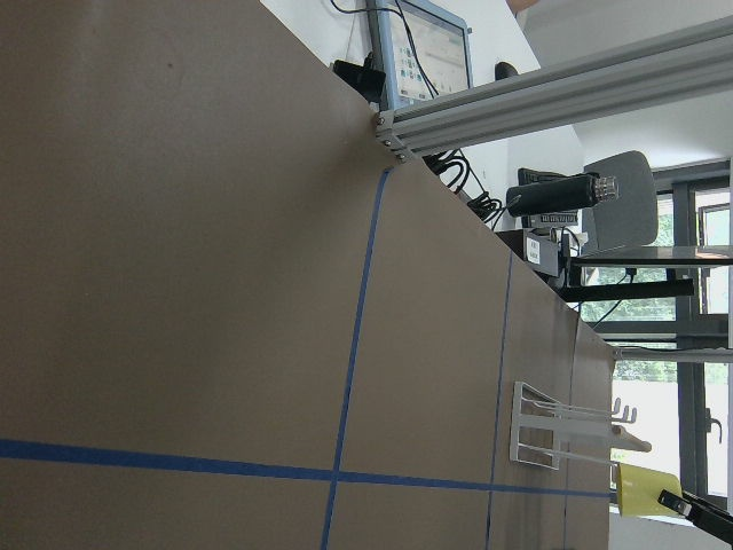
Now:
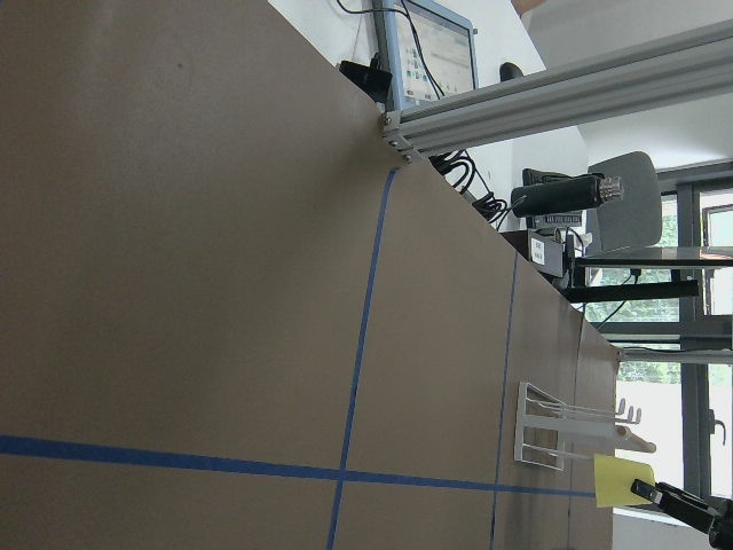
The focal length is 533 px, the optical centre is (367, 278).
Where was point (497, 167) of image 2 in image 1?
[492, 167]
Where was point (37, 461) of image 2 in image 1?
[25, 464]
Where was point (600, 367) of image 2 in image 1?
[596, 366]
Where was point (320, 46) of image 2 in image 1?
[312, 46]
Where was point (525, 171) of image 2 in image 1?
[520, 170]
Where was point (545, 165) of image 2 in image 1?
[541, 165]
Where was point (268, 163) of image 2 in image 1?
[260, 163]
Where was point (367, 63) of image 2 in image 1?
[360, 63]
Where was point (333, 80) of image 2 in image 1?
[326, 80]
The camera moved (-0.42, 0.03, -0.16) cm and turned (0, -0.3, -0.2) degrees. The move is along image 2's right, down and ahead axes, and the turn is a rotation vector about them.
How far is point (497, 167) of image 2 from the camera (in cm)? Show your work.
Match in image 1: (492, 167)
Lens distortion: small
With the camera's turn undone = (492, 167) rotated by (0, 0.3, 0.2) degrees = (495, 167)
Shift in x = 495 - 497 = -2 px, too small to triangulate
Depth ≈ 116.2 cm
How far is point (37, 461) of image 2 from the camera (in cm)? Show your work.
Match in image 1: (25, 464)
Lens distortion: small
With the camera's turn undone = (25, 464) rotated by (0, 0.3, 0.2) degrees = (28, 462)
Shift in x = 28 - 37 = -9 px, too small to triangulate
Depth ≈ 31.3 cm
